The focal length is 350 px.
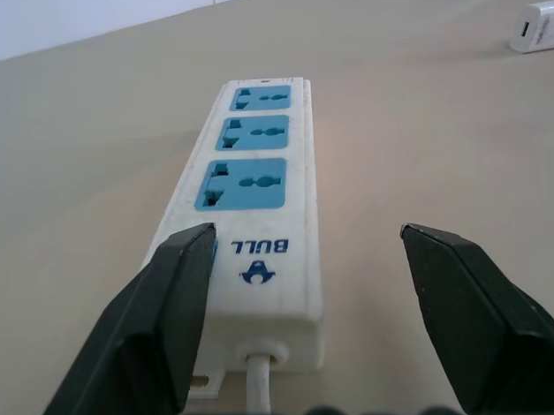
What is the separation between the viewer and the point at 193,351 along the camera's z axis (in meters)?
0.08

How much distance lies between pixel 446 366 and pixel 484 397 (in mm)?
11

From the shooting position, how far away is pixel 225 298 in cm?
8.8

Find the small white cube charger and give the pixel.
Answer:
[537, 27]

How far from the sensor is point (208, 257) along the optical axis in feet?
0.31

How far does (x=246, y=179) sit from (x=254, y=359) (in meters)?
0.06

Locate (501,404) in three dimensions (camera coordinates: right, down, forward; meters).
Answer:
(0.043, 0.038, 0.067)

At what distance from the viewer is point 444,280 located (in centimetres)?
7.8

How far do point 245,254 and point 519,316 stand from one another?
0.214 feet

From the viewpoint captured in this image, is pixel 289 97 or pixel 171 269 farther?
pixel 289 97

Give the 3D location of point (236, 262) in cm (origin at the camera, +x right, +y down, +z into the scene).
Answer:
(-1.1, 1.6, 9.8)

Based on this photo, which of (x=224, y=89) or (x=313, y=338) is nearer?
(x=313, y=338)

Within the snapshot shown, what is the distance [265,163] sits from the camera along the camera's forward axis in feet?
0.45

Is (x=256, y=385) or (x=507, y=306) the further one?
(x=256, y=385)

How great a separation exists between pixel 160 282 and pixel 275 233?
44mm

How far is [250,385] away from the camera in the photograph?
0.09m

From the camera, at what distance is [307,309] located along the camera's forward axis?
8.6 cm

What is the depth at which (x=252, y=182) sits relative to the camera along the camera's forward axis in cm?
13.2
